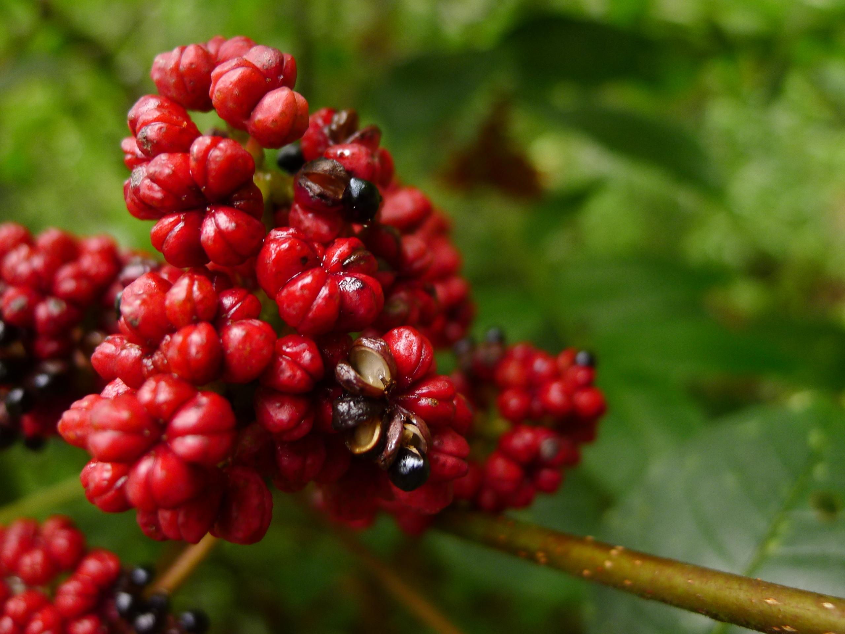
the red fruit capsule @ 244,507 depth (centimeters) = 9
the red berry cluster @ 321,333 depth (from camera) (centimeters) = 10
